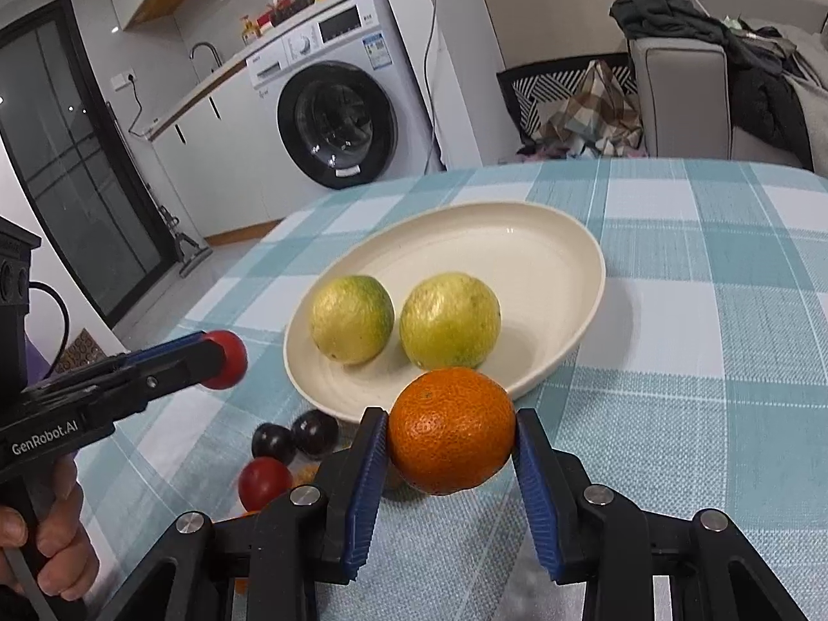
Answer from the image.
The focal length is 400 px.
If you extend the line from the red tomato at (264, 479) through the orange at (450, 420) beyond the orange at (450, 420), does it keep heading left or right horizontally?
right
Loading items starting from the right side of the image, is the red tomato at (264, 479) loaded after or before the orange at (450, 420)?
after
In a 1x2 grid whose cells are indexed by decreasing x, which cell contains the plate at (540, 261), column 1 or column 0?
column 0
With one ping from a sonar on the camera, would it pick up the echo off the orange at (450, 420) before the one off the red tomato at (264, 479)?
yes
